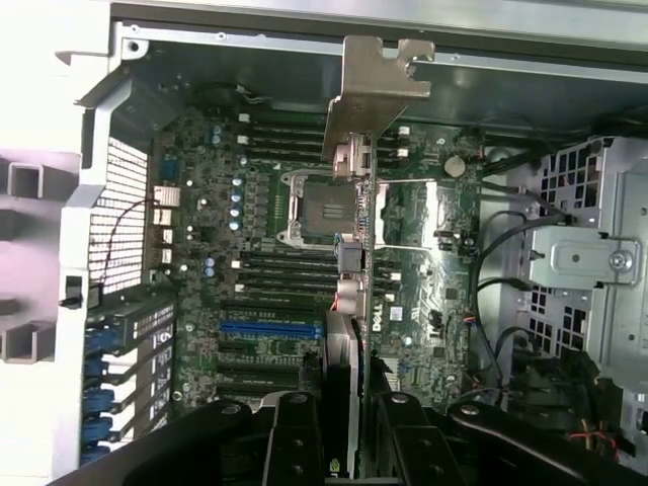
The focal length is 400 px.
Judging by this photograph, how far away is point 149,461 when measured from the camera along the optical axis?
7.8 cm

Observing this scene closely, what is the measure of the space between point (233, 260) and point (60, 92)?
24.6 centimetres

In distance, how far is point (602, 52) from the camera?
0.24 meters

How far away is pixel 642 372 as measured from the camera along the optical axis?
31.5 cm

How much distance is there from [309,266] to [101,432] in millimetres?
208

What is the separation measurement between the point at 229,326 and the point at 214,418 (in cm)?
29.3

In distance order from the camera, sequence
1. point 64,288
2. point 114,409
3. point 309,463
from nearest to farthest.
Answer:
point 309,463 < point 64,288 < point 114,409

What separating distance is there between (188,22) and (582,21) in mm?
233

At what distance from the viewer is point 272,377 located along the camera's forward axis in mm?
385

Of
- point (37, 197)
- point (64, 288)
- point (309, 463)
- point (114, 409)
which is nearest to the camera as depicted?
point (309, 463)

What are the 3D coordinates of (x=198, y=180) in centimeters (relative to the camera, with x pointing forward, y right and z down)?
(37.7, -11.8, -6.3)

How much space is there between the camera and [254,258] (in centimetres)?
37.8

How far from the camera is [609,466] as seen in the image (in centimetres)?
7.8

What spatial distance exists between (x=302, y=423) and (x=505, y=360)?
1.145ft

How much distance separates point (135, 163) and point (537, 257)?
1.065ft

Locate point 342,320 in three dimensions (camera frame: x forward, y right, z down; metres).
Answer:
(0.144, 0.007, 0.026)

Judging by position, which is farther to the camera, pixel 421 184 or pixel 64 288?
pixel 421 184

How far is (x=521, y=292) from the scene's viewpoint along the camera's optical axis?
0.40 m

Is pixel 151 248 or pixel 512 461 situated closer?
pixel 512 461

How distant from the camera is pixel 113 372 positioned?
0.903ft

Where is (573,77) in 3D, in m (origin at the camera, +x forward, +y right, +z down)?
(0.240, 0.152, -0.104)

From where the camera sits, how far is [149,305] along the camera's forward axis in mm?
318
